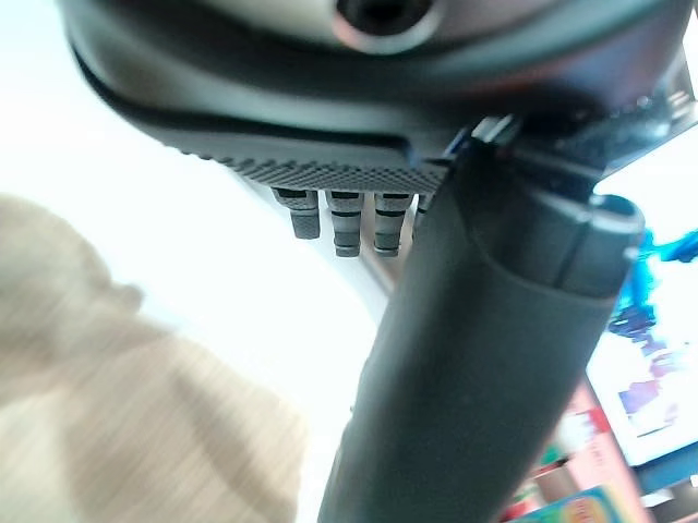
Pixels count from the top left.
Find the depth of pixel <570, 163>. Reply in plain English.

Roughly 5.3 centimeters from the viewpoint.

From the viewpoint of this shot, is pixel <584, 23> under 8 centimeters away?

yes

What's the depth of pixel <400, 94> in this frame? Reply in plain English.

Close to 4.9 centimeters.

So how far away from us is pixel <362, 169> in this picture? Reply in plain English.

Somewhere near 6.6 centimeters.

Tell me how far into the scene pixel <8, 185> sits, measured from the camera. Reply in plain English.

16.7 centimeters or so.

